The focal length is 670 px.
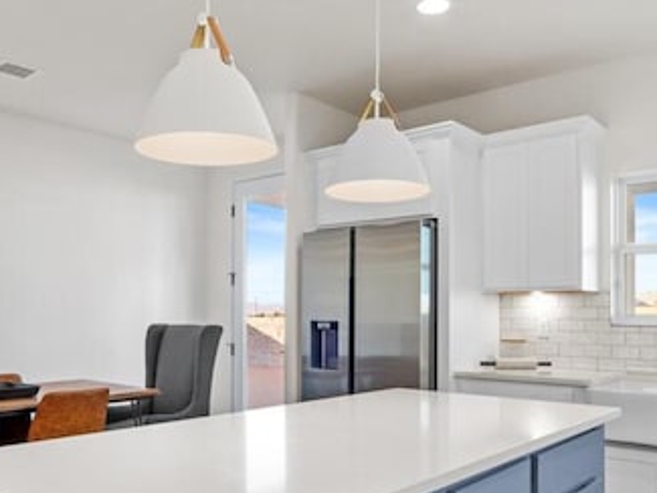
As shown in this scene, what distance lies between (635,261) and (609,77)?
3.57ft

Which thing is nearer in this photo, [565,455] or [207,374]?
[565,455]

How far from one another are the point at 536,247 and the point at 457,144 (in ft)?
2.48

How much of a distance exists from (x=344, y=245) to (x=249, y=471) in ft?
9.34

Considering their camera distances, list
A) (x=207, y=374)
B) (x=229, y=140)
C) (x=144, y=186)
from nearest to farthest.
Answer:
(x=229, y=140), (x=207, y=374), (x=144, y=186)

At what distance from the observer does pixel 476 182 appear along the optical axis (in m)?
4.20

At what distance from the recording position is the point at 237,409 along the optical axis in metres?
5.66

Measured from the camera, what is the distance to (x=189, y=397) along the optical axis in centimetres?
426

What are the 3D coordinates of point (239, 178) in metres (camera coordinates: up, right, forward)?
(0.58, -0.79, 5.97)

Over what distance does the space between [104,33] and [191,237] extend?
2.69 m

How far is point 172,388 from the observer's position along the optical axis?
4.34 meters

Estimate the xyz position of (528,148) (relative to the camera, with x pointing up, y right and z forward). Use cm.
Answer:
(56, 117, 407)

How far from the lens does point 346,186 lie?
8.25ft

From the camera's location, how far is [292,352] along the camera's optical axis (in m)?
4.52

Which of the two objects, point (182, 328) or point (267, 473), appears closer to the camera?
point (267, 473)

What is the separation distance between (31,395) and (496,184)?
2.95 m

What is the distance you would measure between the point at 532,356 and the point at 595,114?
4.91ft

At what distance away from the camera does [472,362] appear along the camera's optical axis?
13.4 feet

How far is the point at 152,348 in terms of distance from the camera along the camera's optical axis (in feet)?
15.1

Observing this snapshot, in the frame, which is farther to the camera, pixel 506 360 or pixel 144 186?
pixel 144 186

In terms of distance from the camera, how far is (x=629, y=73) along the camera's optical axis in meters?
4.06

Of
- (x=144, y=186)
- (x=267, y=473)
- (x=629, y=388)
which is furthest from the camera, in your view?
(x=144, y=186)

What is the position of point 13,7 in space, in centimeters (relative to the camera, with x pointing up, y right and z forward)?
(113, -151, 330)
